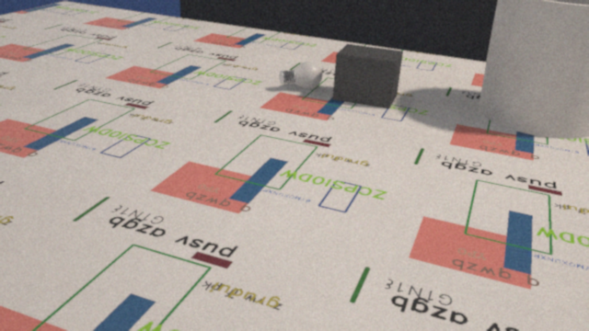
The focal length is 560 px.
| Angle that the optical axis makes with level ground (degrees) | 27 |
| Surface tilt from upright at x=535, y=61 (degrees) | 1 |
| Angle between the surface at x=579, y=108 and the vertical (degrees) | 2 |
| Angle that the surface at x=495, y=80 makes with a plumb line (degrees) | 2 |
